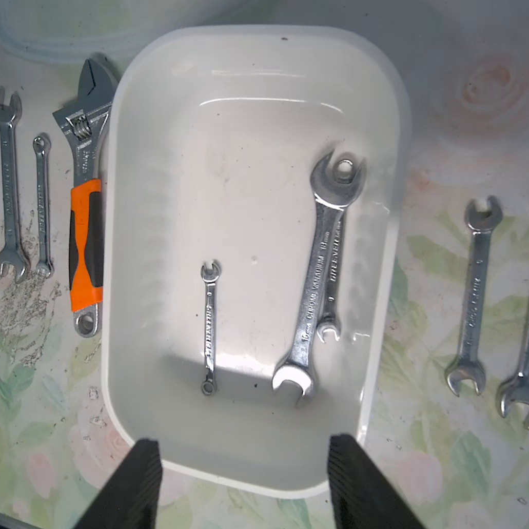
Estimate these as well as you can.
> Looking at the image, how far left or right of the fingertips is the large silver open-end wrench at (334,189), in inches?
2.8 inches to the right.
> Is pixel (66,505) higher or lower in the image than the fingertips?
Lower.
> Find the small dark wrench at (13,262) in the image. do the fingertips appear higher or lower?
Lower.
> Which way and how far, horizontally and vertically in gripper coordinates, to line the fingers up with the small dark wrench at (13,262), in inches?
7.9 inches to the left and 2.4 inches down.
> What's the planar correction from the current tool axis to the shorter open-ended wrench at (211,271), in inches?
0.7 inches to the left and 1.8 inches down.
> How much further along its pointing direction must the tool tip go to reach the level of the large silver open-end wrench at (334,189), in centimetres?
17.3 centimetres.
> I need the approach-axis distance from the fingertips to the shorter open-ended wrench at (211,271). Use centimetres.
17.0 centimetres.
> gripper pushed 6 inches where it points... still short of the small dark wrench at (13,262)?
Yes.
